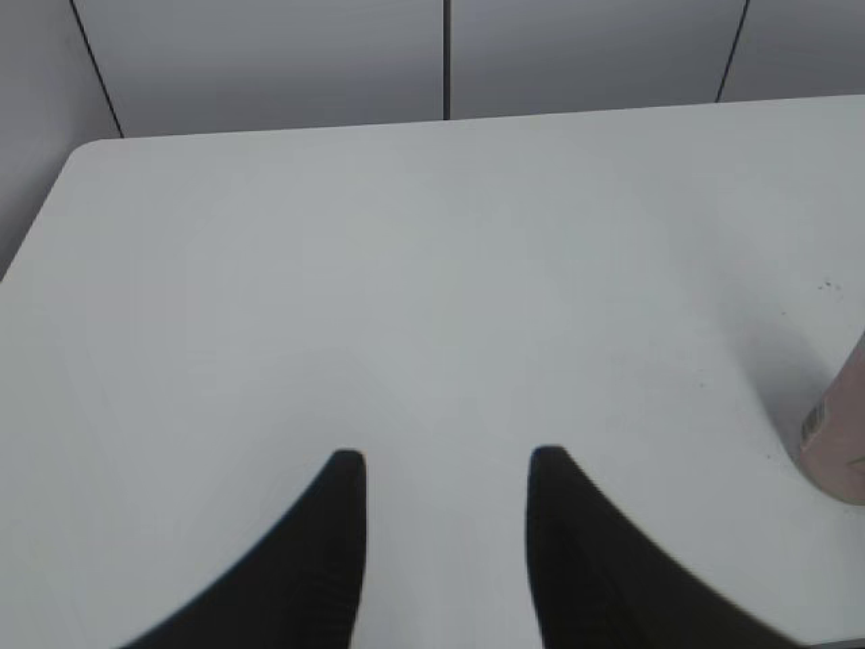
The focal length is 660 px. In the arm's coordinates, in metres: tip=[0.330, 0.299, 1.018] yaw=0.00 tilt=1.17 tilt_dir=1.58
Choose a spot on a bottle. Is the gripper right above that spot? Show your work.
Bottle: at (841, 436)
Spot straight below the gripper: below the picture
Offset right in the picture: about 0.216 m
Offset up in the picture: about 0.153 m
Picture right, in the arm's axes = (cos(yaw), sin(yaw)) = (cos(0.00), sin(0.00)) = (1.000, 0.000)
Picture up, in the arm's axes = (-sin(yaw), cos(yaw)) = (0.000, 1.000)
Move = offset right * picture right + offset up * picture up = 0.216 * (1.000, 0.000) + 0.153 * (0.000, 1.000) = (0.216, 0.153) m
New position = tip + move = (0.330, 0.299) + (0.216, 0.153) = (0.546, 0.452) m
Length of the move = sqrt(0.216^2 + 0.153^2) = 0.265 m
Lined up (within 0.02 m)? 0.265 >= 0.02, so no
